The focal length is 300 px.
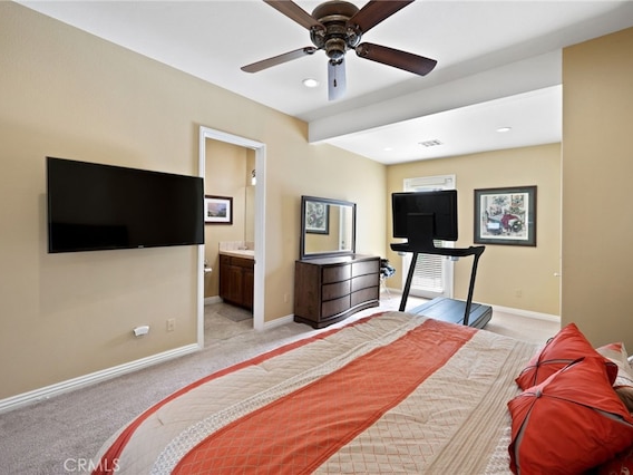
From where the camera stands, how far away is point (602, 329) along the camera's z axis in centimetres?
217

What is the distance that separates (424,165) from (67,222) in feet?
17.6

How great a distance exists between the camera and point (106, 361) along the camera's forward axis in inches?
103

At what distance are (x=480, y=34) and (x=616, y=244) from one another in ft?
6.10

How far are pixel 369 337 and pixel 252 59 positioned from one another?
2.54m

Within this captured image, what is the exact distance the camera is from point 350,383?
1275mm

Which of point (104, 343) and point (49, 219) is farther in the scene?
point (104, 343)

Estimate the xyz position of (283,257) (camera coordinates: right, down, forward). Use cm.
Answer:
(-44, 27, 411)

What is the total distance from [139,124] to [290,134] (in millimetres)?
1866

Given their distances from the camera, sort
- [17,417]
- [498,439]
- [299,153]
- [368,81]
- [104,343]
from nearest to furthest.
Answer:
1. [498,439]
2. [17,417]
3. [104,343]
4. [368,81]
5. [299,153]

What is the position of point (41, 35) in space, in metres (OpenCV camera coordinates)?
(-2.00, -1.48, 2.27)

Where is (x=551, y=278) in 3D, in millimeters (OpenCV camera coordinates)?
(3475, 602, 4337)

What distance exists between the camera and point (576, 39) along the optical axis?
224cm

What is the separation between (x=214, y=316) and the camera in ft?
14.6

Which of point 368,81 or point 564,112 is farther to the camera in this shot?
point 368,81

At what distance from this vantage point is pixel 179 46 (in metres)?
2.58

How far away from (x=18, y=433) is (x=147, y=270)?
132 cm

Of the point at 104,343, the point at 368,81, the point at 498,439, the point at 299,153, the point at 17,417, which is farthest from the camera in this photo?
the point at 299,153

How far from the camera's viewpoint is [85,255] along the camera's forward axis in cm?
248

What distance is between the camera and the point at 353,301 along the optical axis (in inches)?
176

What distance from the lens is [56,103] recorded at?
2.33m

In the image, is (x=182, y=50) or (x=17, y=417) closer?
(x=17, y=417)

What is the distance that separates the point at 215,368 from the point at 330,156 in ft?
11.1
